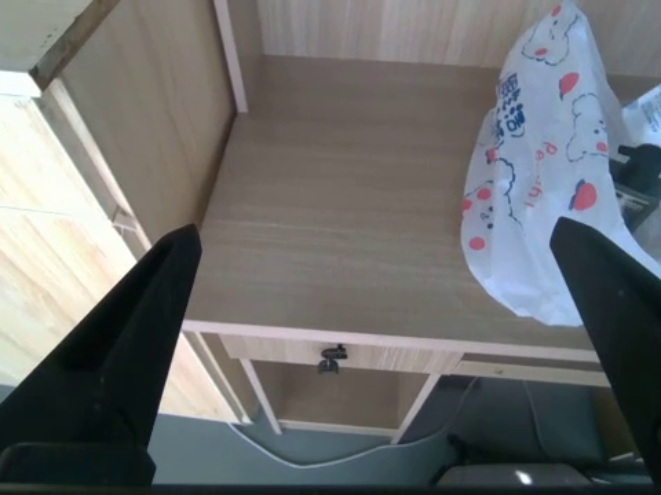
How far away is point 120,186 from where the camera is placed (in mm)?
402

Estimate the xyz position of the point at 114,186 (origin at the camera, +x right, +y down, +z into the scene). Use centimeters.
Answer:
(-18.7, -5.3, 39.8)

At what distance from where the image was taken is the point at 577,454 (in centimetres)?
106.6

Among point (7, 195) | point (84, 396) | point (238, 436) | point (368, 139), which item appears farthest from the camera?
point (238, 436)

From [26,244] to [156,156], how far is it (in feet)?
0.53

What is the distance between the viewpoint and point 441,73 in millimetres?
726

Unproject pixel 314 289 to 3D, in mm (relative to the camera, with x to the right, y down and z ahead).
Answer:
(-17, 46, 496)

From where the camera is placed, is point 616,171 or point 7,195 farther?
point 616,171

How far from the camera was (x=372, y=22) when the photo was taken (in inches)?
27.01

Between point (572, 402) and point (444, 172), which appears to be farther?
point (572, 402)

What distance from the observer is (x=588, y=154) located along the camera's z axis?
42.0 centimetres

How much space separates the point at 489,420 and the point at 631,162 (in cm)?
83.2

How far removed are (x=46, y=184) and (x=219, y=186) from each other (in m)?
0.22

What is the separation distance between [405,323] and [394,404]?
0.61 meters

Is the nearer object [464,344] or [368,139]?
[464,344]

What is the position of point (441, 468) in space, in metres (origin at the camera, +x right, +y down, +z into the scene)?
(0.253, 0.507, 1.042)

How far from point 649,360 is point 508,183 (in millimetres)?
425

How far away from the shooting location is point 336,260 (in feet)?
1.70

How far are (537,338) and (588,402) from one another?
85.0 cm

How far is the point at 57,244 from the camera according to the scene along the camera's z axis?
1.501ft

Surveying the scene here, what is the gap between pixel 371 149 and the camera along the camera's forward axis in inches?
24.61

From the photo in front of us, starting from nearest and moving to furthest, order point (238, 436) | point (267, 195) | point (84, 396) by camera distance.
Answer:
point (84, 396) < point (267, 195) < point (238, 436)

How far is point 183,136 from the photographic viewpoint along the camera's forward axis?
0.52 m
